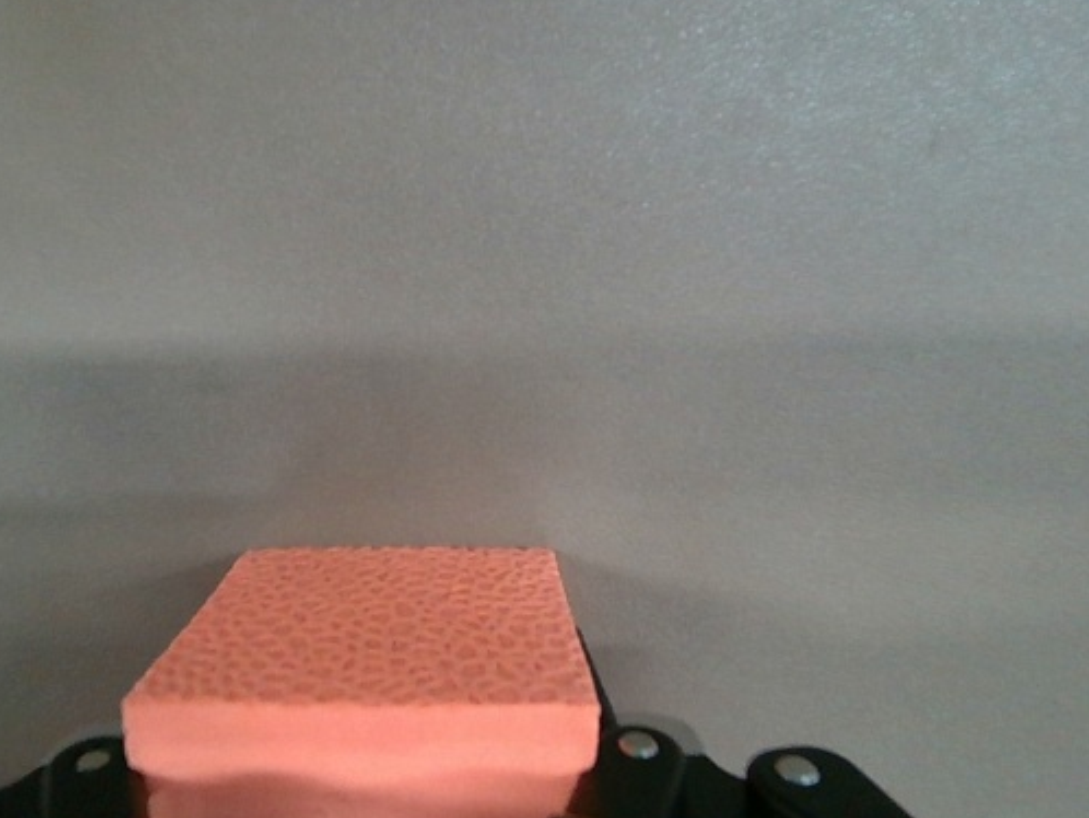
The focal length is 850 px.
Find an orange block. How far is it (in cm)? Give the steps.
Position in the image: (361, 714)
Edge pixels: (123, 713), (598, 713)
Apparent span = 598 - 123 = 475 px
Real span ~ 5.8 cm
Depth = focal length * real span / apparent span = 850 * 5.8 / 475 = 10.4 cm
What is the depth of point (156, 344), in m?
0.159
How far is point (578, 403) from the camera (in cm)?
15.6
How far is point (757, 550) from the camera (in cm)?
15.9
